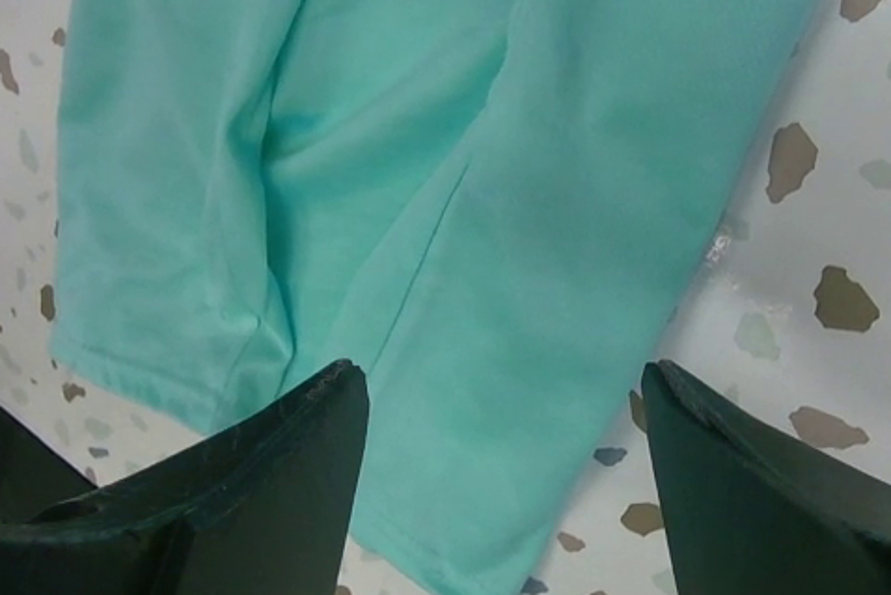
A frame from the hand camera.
the teal fabric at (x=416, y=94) side relative to gripper (left/right): Left.
the teal fabric approach depth from the gripper tips: 0.115 metres.
